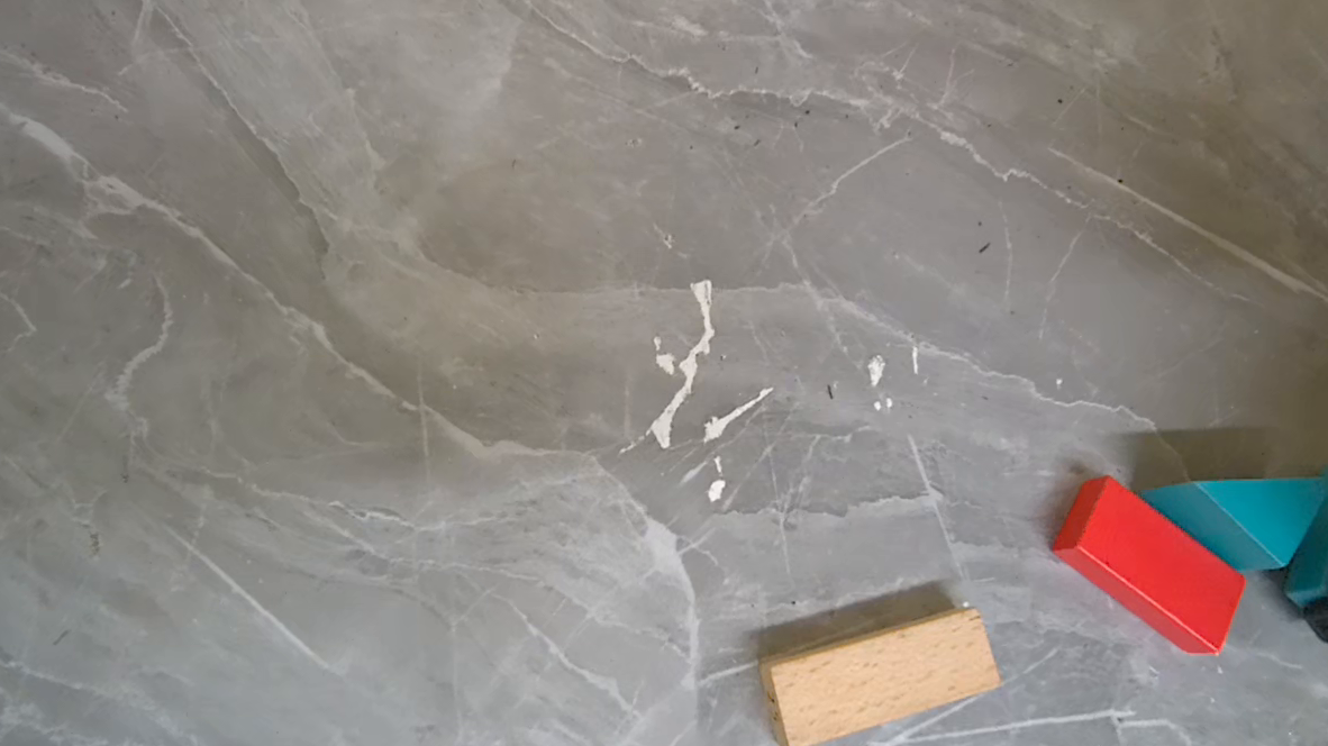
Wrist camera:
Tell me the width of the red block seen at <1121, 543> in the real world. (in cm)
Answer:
It's about 3.3 cm across.
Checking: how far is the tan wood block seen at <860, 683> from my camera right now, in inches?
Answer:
Looks like 9.3 in.
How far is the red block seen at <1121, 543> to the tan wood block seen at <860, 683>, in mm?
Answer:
107 mm
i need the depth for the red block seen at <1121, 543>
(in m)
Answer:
The red block seen at <1121, 543> sits about 0.262 m away.
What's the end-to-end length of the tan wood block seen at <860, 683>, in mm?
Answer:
Roughly 76 mm at its longest.
